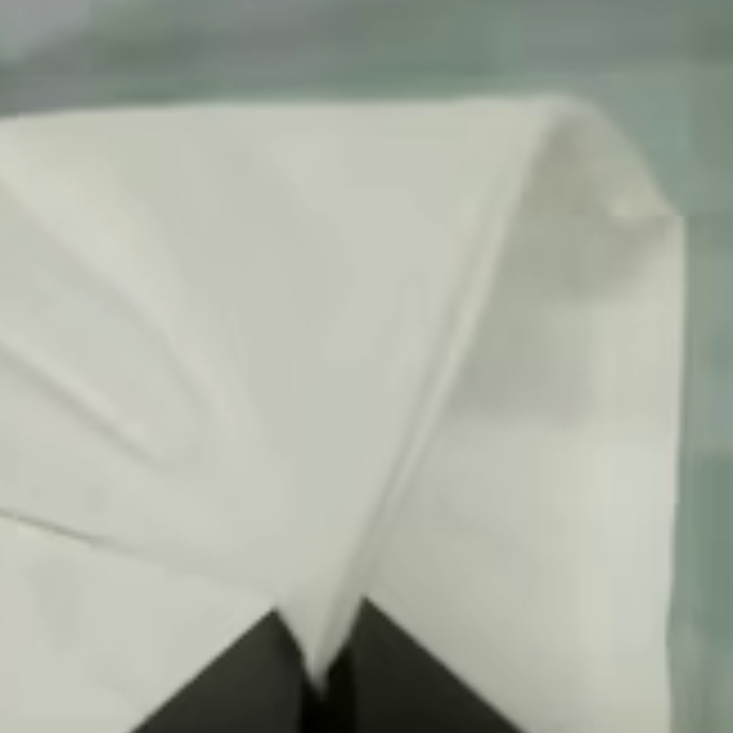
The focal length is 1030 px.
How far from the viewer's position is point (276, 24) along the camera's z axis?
0.803ft

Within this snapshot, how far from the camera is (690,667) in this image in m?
0.23

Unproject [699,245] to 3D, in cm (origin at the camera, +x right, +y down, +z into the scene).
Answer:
(6.3, -2.3, 20.1)

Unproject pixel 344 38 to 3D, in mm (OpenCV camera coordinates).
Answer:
(-5, -73, 234)

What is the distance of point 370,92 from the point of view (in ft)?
0.77

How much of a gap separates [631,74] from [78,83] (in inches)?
6.28

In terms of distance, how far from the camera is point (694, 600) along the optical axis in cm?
22.5

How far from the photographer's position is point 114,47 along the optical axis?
0.28m

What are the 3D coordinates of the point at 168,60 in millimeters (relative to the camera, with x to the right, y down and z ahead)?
(-51, -78, 266)

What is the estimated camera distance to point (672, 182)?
0.20 meters

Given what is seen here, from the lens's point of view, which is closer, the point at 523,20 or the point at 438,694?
the point at 438,694

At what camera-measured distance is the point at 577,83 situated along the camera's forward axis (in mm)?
206

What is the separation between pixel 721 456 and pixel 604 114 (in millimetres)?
72

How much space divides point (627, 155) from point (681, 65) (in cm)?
1.9

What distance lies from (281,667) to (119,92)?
7.27 inches

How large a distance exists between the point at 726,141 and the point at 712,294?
0.03 meters

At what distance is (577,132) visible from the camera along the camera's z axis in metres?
0.21

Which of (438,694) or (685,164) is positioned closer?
(438,694)

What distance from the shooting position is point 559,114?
211 millimetres
